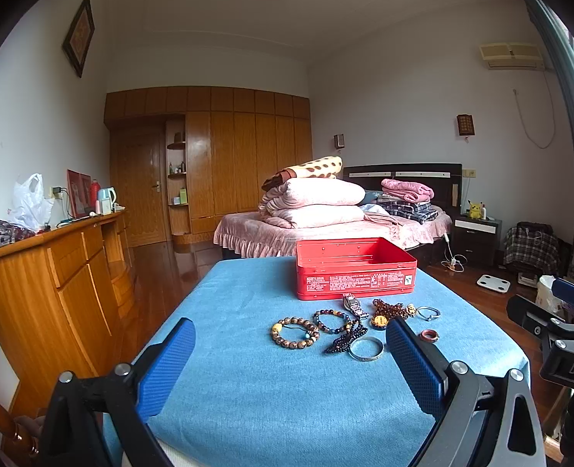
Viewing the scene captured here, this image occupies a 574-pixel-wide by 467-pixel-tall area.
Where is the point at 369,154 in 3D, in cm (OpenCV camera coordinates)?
(117.5, -116.1, 314.6)

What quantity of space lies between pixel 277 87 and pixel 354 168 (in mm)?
2073

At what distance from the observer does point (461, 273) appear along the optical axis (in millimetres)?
1661

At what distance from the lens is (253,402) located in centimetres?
20.2

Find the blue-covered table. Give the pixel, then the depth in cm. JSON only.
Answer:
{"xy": [252, 393], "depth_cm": 21.6}

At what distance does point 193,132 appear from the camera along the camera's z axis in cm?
318.9

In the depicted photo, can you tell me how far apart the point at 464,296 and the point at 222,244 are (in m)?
2.271

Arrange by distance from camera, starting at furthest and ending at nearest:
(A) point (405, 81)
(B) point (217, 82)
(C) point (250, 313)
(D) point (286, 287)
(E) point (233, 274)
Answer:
(B) point (217, 82)
(A) point (405, 81)
(E) point (233, 274)
(D) point (286, 287)
(C) point (250, 313)

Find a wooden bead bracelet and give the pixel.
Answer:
(294,332)

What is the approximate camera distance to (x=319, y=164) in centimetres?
155.3

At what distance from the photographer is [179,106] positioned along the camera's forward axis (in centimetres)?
299.1

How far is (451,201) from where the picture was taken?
2.149 m

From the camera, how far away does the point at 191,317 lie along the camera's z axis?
382 millimetres

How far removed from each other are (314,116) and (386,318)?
4366mm

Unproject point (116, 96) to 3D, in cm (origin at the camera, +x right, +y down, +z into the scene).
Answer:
(-257.6, -214.1, 244.0)

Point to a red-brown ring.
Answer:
[429, 336]

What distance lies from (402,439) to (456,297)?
0.351m

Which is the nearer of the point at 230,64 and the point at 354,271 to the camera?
the point at 354,271

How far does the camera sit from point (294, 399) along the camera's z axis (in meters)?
0.207

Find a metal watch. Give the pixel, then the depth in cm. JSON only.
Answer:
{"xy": [353, 305], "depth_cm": 38.7}

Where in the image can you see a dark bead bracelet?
(331, 320)

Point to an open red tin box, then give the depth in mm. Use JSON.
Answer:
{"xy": [355, 268], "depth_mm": 425}

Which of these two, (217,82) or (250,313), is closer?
(250,313)
